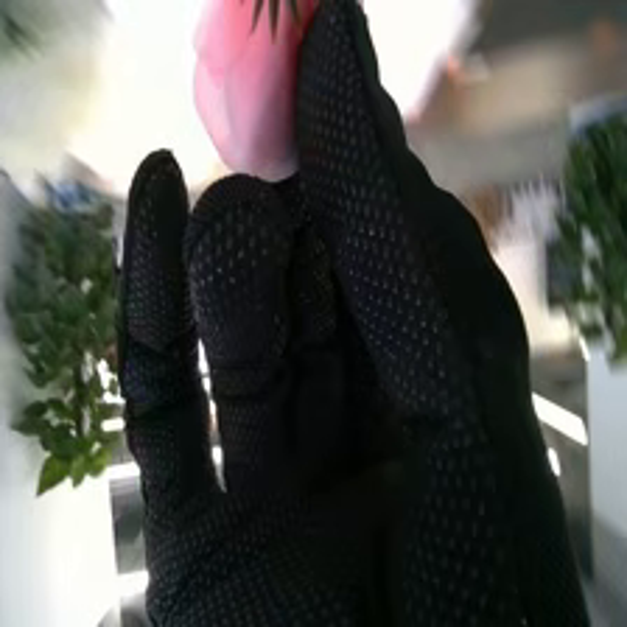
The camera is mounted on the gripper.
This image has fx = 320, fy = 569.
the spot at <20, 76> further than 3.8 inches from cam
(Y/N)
Y
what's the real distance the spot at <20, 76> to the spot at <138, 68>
Around 2.0 inches.
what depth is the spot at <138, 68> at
That's 6.8 inches.
